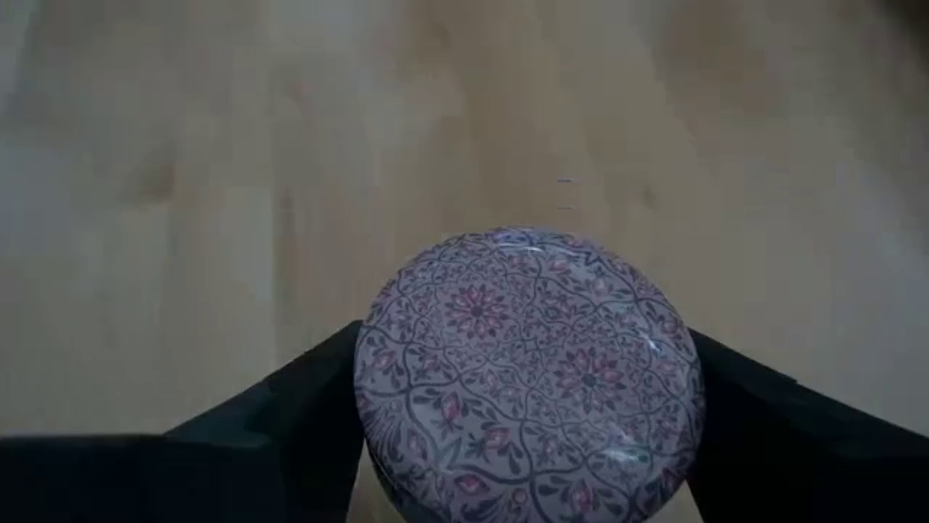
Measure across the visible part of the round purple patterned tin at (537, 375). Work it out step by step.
Physical size ≈ 5.8 cm
Endpoints: (356, 375), (700, 375)
Size in pixels = 700 − 356 = 344 px
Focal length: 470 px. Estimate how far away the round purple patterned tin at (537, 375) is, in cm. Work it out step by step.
Depth = focal length × physical size / size in pixels = 470 × 5.8 / 344 = 7.9 cm
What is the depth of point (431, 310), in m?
0.08
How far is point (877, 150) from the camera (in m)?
0.18
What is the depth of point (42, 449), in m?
0.04
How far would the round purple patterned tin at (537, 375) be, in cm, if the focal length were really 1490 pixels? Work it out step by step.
Depth = focal length × physical size / size in pixels = 1490 × 5.8 / 344 = 25.1 cm
